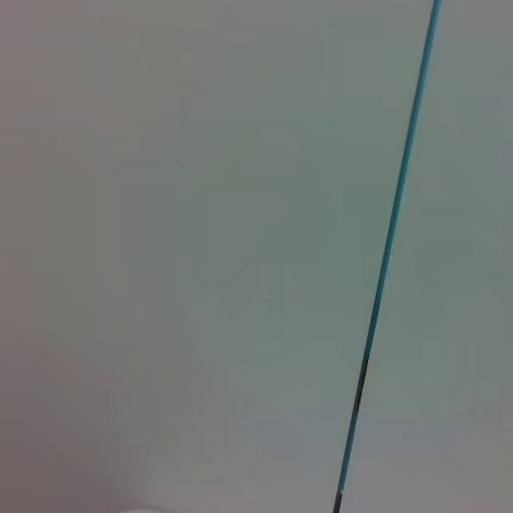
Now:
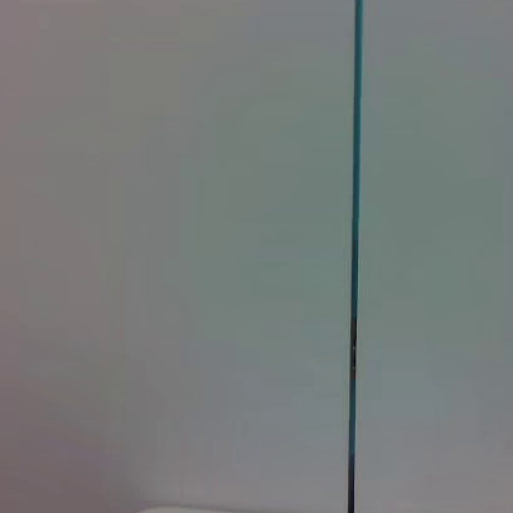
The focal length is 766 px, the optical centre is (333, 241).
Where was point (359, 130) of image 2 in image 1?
[404, 181]
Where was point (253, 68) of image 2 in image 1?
[319, 110]
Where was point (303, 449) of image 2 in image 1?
[295, 473]
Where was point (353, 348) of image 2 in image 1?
[361, 382]
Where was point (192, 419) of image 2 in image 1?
[196, 425]
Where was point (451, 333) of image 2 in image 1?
[455, 383]
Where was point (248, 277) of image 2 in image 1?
[277, 298]
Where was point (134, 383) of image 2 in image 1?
[149, 381]
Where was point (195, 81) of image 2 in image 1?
[265, 112]
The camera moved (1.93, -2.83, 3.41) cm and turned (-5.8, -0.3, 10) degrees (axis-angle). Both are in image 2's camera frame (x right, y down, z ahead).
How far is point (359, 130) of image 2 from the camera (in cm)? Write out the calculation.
Match in image 1: (404, 181)
Lens distortion: small
Corrected for the turn = (404, 181) rotated by (5.8, 0.3, -10) degrees = (391, 90)
Parallax in y = 90 - 130 = -40 px
Pixels from centre = 90 - 241 = -151 px
Depth = (focal length * move down - pixels from centre * move ahead) / parallax = (766 * (-2.83) - (-151) * 3.41) / (-40) = (-2167.78 - (-514.91)) / (-40) = -1652.87 / (-40) = 41.3 cm
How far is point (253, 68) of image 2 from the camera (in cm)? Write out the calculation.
Match in image 1: (319, 110)
Lens distortion: small
Corrected for the turn = (319, 110) rotated by (5.8, 0.3, -10) degrees = (293, 33)
Parallax in x = 293 - 253 = 40 px
Pixels from centre = 293 - 333 = -40 px
Depth = (focal length * move right - pixels from centre * move ahead) / parallax = (766 * 1.93 - (-40) * 3.41) / 40 = (1478.38 - (-136.4)) / 40 = 1614.78 / 40 = 40.4 cm
